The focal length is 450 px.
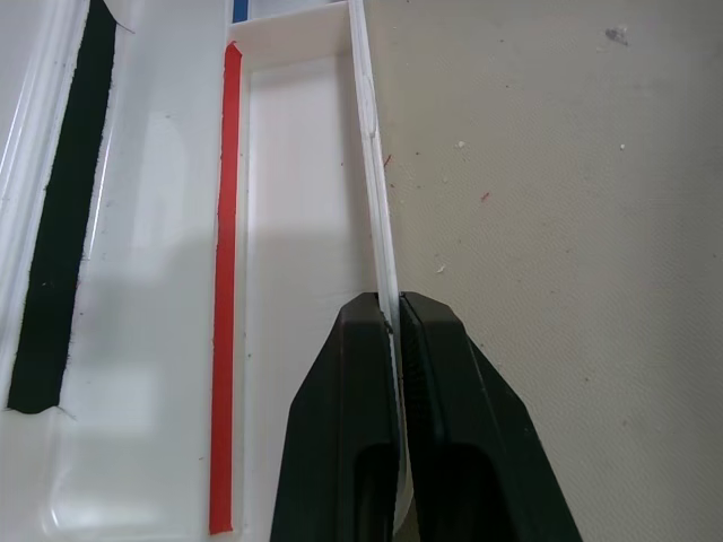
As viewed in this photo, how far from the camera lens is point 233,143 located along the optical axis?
5.21 inches

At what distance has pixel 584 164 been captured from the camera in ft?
0.40

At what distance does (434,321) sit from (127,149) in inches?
4.13

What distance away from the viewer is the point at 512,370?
0.10m

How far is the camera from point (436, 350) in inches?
2.79

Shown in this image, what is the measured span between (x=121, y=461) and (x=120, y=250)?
0.05 meters

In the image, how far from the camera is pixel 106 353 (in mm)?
110

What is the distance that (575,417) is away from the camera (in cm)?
10.0

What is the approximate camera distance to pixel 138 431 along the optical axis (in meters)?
0.10

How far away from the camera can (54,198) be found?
0.371 ft

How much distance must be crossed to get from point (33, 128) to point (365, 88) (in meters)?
0.09

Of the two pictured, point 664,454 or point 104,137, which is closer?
point 664,454

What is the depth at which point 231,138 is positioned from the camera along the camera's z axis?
0.436 ft

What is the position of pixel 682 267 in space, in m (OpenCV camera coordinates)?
(0.077, -0.001, 0.106)

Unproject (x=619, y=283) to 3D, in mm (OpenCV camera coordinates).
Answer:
(63, 3, 108)

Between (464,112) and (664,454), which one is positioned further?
(464,112)

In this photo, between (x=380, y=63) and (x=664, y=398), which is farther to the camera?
(x=380, y=63)

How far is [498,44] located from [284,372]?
0.12 meters

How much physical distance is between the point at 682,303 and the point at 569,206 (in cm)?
3.5

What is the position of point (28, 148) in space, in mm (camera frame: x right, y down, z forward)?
(-83, -31, 110)

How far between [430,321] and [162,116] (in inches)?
4.15
